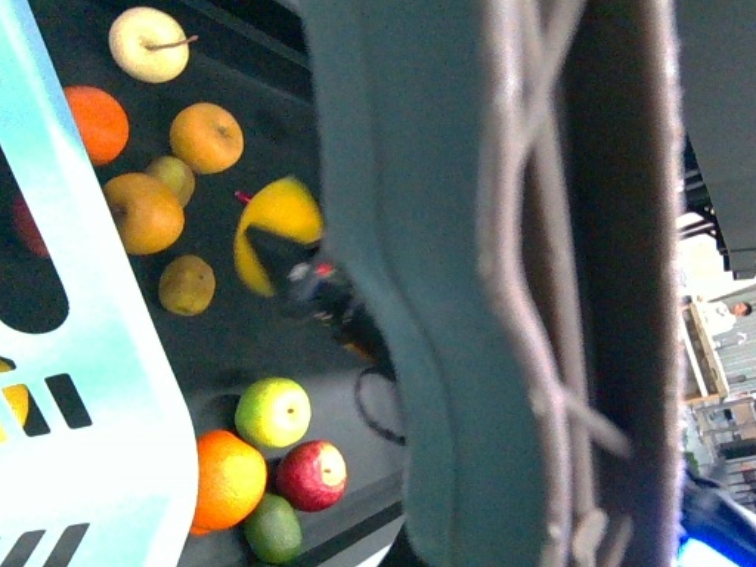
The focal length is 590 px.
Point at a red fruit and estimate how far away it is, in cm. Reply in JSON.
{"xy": [312, 471], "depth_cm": 65.0}
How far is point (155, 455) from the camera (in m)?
0.219
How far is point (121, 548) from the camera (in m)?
0.206
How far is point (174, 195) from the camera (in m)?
0.582
